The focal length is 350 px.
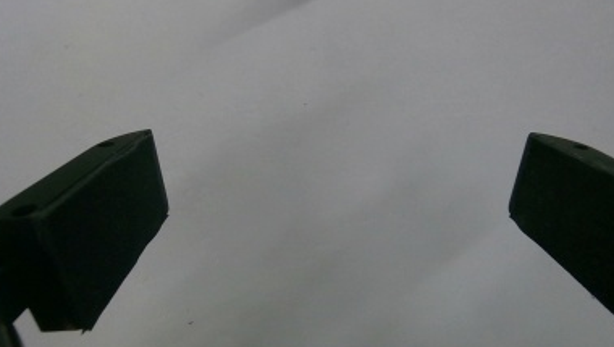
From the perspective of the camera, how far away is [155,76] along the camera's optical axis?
0.221 m

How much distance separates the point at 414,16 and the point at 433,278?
16.6cm

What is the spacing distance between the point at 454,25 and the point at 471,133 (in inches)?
3.23

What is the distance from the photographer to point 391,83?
7.93 inches

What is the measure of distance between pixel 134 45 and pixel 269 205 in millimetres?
153

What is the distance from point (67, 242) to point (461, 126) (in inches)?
7.01

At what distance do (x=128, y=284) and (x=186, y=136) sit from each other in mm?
81

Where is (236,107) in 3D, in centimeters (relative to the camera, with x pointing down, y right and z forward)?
(-3.8, -4.0, 20.4)

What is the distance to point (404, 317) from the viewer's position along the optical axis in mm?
143

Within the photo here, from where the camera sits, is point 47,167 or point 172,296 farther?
point 47,167

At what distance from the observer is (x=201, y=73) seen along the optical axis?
0.718 feet

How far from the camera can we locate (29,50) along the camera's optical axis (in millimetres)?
242

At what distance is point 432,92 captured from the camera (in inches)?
7.71

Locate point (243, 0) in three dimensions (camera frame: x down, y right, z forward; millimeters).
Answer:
(-122, -45, 248)

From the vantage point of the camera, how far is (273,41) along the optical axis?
0.227 meters

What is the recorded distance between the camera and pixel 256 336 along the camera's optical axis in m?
0.145

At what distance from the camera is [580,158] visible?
6.9 cm

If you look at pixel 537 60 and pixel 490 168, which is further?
pixel 537 60

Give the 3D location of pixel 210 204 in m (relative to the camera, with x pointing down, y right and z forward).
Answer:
(0.015, -0.048, 0.176)

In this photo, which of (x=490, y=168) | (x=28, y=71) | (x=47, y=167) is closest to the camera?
(x=490, y=168)

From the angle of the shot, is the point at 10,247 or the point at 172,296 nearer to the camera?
the point at 10,247

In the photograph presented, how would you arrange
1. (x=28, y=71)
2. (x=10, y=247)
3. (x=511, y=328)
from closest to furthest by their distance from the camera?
(x=10, y=247), (x=511, y=328), (x=28, y=71)

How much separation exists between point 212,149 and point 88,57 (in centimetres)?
12.1
